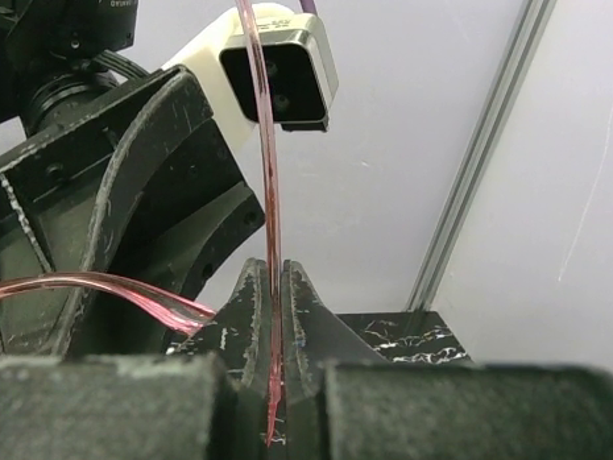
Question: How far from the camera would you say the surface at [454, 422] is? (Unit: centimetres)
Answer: ~3.2 cm

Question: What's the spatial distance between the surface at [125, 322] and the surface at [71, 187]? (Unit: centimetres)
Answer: ~5.3 cm

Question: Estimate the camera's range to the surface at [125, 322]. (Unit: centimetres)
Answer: ~17.7 cm

